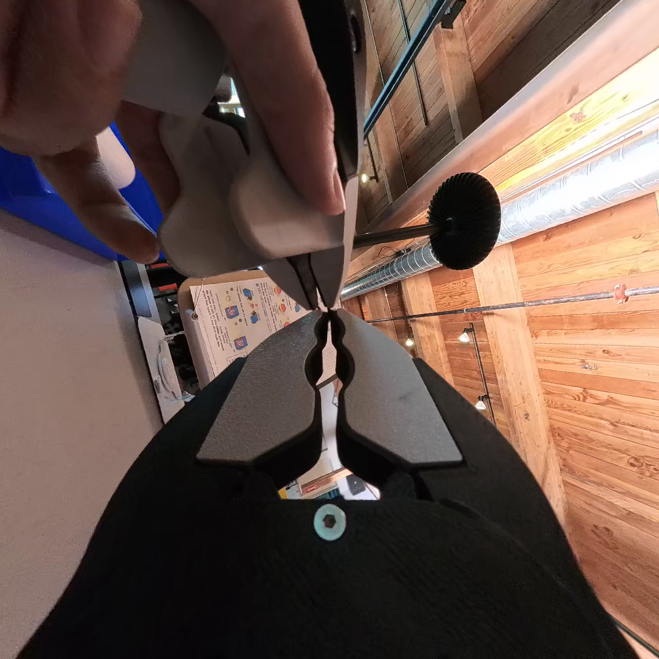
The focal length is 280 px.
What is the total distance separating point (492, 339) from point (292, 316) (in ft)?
8.528

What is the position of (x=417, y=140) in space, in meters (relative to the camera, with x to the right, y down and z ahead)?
(1.092, -2.344, 3.429)

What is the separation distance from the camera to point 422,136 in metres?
3.341

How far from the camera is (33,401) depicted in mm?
231

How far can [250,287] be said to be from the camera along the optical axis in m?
0.585

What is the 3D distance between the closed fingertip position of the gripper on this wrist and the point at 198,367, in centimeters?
42.8

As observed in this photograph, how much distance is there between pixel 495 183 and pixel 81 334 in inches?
102.25

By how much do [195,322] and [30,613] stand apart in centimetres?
36.5

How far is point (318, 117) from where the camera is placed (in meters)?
0.075

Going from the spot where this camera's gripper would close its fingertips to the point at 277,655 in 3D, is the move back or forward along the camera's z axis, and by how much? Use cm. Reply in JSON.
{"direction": "back", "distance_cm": 10.8}

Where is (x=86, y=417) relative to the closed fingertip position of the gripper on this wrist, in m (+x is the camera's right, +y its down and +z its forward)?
(-0.259, 0.101, 0.149)

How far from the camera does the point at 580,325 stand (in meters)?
2.274

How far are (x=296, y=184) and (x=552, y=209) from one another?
2030 millimetres

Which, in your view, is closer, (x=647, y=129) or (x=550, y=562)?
(x=550, y=562)

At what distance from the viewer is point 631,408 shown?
2099mm

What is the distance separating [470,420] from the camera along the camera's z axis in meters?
0.074

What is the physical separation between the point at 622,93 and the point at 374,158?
132.96 inches

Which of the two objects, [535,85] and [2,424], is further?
[535,85]

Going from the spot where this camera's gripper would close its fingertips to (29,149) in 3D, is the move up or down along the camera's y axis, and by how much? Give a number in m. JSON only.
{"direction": "up", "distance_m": 0.035}

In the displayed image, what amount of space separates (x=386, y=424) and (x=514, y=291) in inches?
123.69

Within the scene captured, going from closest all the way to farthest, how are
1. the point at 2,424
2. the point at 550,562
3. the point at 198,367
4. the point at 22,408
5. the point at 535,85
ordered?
the point at 550,562
the point at 2,424
the point at 22,408
the point at 198,367
the point at 535,85

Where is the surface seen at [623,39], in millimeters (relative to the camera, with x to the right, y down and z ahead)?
(1310, -1291, 1232)

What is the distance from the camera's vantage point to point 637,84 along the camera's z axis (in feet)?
4.349

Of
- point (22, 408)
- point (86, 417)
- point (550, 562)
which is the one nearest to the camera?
point (550, 562)

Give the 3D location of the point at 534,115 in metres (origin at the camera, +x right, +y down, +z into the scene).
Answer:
(1.227, -1.285, 1.657)

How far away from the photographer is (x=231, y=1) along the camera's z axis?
0.197 ft

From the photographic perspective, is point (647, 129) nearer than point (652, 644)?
Yes
